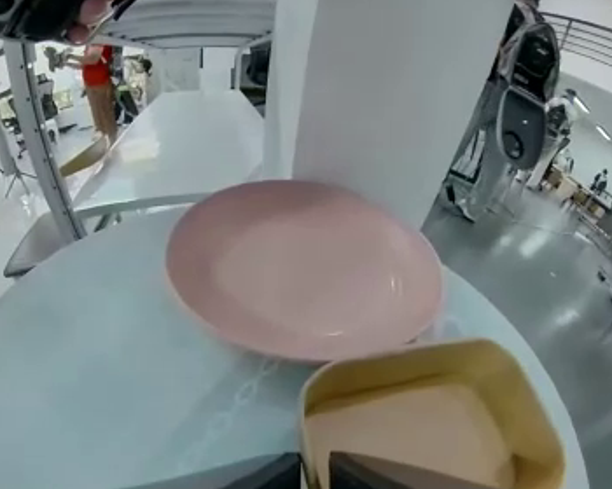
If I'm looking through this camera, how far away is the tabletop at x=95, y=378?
About 15.4 centimetres
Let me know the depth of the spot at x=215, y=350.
About 19.2 centimetres
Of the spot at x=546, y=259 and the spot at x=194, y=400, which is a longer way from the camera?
The spot at x=546, y=259
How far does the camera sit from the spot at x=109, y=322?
About 19.6 centimetres
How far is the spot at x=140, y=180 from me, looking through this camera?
About 64.3 centimetres
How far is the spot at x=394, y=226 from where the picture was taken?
About 30.4 centimetres
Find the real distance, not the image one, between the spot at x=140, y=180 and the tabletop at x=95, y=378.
About 61.7 centimetres
